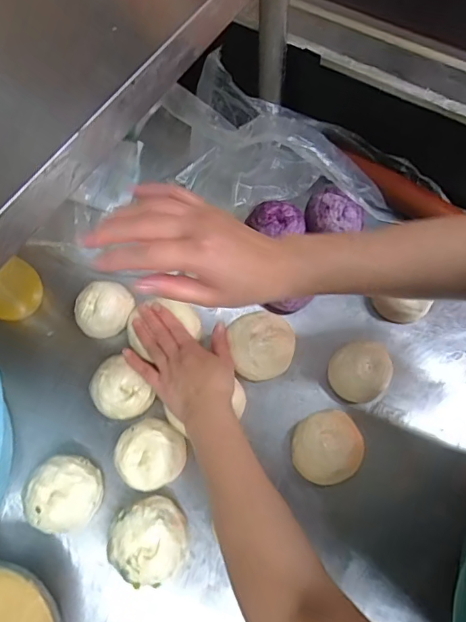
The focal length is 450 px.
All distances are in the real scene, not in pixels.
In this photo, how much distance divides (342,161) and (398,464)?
1.300 feet

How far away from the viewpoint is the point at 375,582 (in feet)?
1.587

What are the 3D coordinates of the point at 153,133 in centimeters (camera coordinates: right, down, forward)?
(-13.5, -30.2, 76.7)

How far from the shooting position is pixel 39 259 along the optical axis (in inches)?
25.48

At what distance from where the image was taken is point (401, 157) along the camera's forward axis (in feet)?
2.106

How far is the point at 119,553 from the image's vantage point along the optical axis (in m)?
0.463

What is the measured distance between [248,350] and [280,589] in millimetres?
273

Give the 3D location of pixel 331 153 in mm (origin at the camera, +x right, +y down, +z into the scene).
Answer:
(133, -213, 609)

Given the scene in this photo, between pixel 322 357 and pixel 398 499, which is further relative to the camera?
pixel 322 357

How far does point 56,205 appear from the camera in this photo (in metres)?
0.619

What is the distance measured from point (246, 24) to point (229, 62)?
0.185 ft

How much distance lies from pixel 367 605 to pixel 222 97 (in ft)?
2.267

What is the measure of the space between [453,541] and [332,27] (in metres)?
0.753

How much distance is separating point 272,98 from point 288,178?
0.466ft

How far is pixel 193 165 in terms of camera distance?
2.168ft

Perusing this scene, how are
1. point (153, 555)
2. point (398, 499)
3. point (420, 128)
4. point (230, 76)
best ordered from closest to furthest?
point (153, 555), point (398, 499), point (420, 128), point (230, 76)

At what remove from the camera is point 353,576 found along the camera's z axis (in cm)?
48.7

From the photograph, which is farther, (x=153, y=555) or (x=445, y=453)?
(x=445, y=453)

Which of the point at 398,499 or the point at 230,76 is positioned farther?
the point at 230,76

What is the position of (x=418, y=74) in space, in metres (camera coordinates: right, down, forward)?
(0.269, -0.341, 0.652)

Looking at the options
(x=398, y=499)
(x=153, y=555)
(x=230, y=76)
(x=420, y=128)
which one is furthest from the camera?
(x=230, y=76)

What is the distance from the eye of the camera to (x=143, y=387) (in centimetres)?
53.8

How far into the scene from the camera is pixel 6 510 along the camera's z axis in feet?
1.689
